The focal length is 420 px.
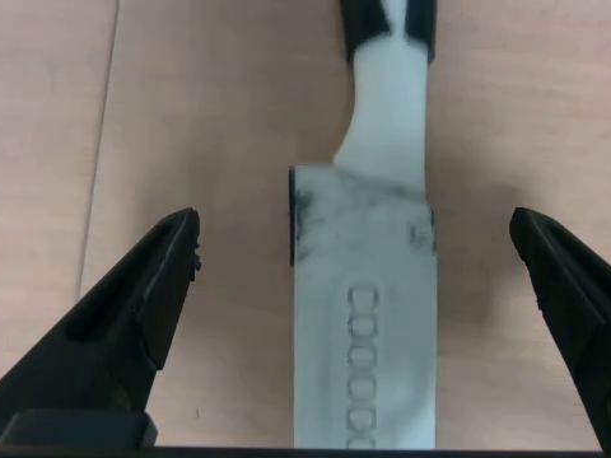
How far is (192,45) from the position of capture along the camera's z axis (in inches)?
6.02

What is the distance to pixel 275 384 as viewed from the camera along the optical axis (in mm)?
139

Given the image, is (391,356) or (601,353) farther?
(391,356)

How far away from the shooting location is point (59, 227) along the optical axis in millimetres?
147

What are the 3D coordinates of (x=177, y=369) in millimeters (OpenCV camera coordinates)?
(-42, 47, 140)

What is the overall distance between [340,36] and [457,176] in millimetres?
66

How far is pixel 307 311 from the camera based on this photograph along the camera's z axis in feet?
0.42

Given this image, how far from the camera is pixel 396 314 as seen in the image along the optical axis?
0.414 feet

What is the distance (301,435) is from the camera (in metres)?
0.13

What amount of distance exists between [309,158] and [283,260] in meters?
0.04

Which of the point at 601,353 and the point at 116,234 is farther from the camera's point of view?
the point at 116,234

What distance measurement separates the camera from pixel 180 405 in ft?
0.46

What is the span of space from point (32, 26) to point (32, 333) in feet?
0.36

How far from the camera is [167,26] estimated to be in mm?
154

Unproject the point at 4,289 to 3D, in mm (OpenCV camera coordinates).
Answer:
(-101, 20, 145)

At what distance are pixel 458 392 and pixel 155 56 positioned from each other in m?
0.16

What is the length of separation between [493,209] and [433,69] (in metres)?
0.06

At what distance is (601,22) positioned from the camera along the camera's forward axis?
150 mm

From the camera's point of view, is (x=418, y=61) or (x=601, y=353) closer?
(x=601, y=353)

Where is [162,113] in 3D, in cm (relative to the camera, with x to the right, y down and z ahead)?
(-5.1, -4.1, 15.0)

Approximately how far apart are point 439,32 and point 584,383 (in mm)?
125
